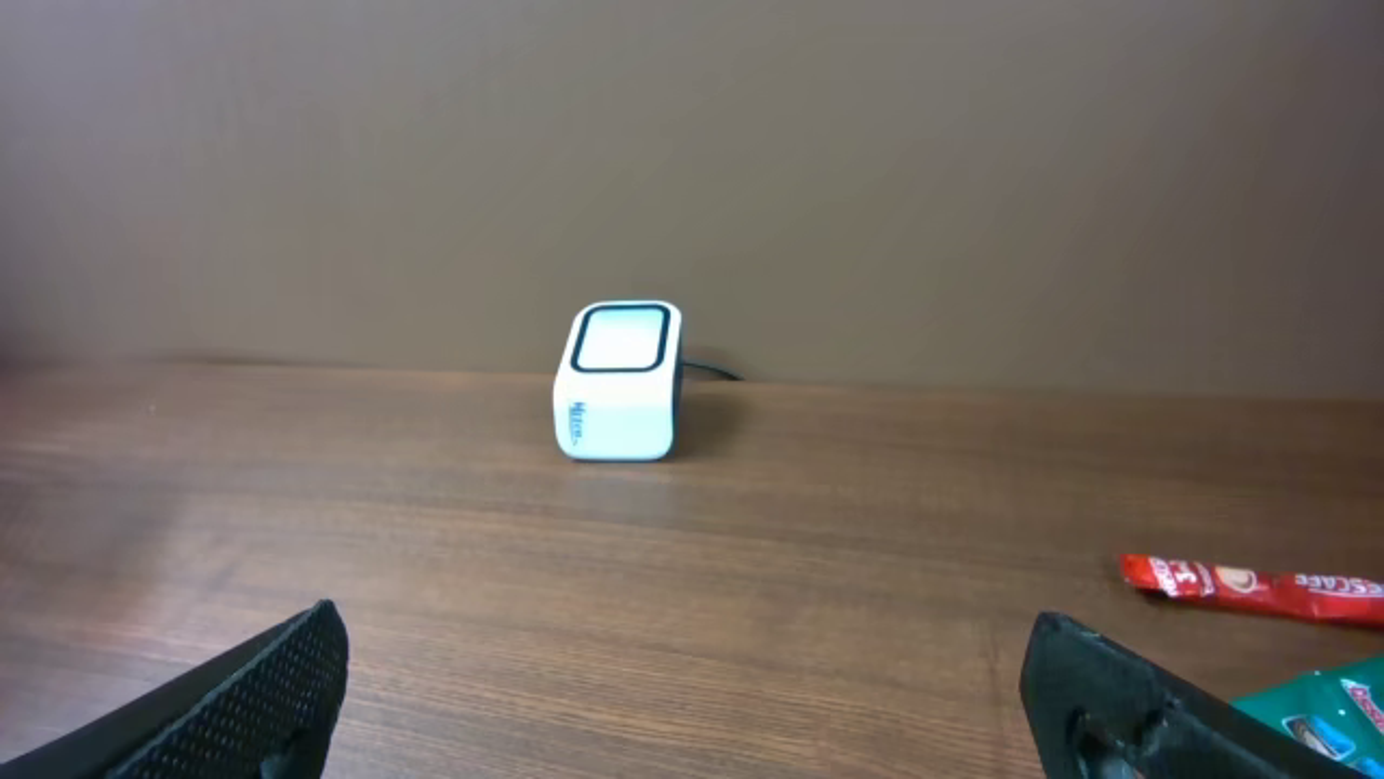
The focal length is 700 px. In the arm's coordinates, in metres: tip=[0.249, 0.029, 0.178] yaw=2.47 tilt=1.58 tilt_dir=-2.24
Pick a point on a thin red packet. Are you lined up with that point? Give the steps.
Thin red packet: pixel (1255, 583)
Where the gripper would land if it went straight down: below the picture
Error right in the picture ~ 0.280 m
Error up in the picture ~ 0.214 m
Picture right, in the arm's axes = (cos(yaw), sin(yaw)) = (cos(2.47), sin(2.47)) = (-0.783, 0.622)
Picture up, in the arm's axes = (-sin(yaw), cos(yaw)) = (-0.622, -0.783)
Move = error right * picture right + error up * picture up = 0.280 * (-0.783, 0.622) + 0.214 * (-0.622, -0.783) = (-0.352, 0.007) m
New position = tip + move = (0.249, 0.029) + (-0.352, 0.007) = (-0.103, 0.036) m
Length of the move = sqrt((-0.352)**2 + 0.007**2) = 0.352 m
Lined up (within 0.02 m)? 0.352 >= 0.02, so no
